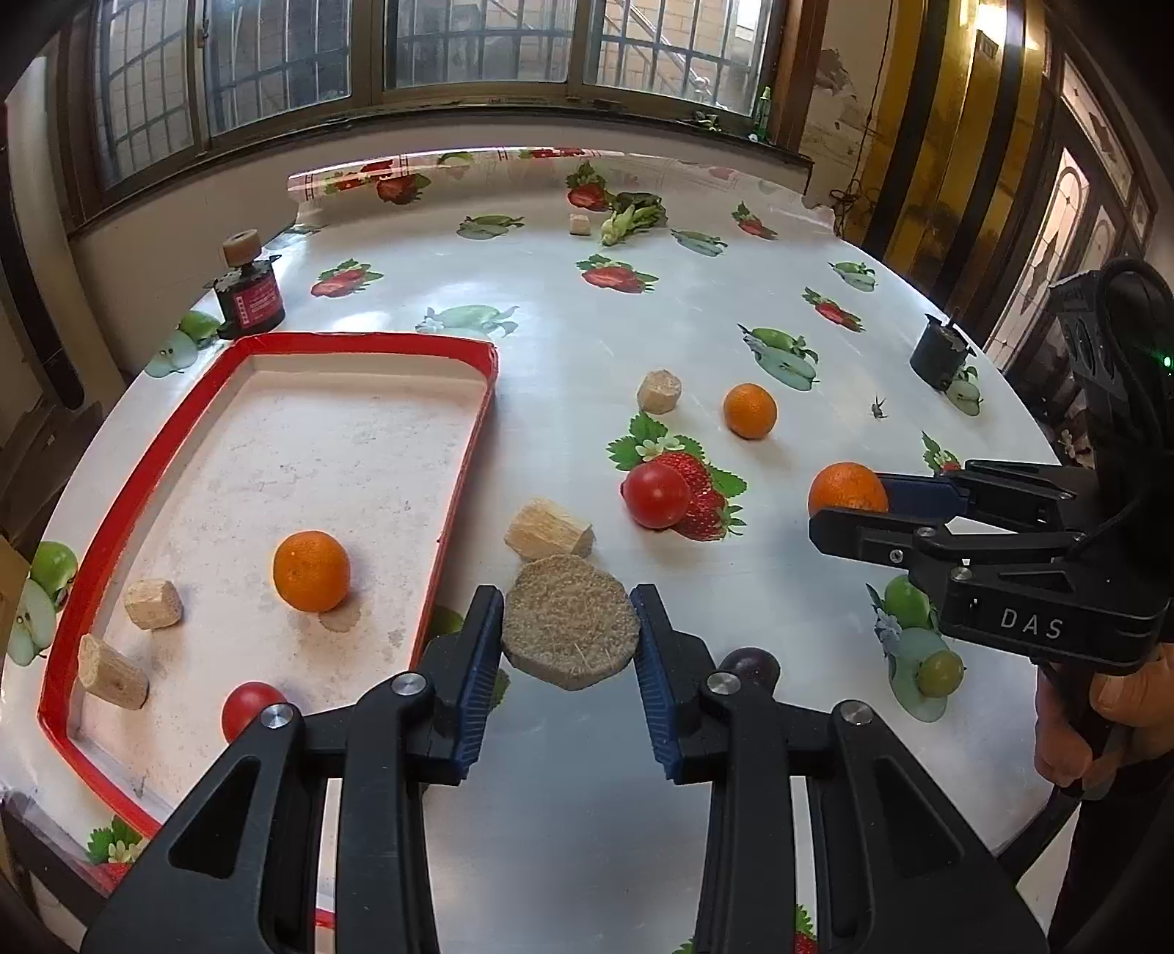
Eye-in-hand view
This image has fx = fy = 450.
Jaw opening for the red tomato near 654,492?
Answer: around 3.1 centimetres
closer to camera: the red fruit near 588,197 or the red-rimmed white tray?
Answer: the red-rimmed white tray
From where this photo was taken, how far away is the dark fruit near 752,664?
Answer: around 15.8 centimetres
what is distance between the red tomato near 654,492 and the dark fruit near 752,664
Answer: around 9.0 centimetres
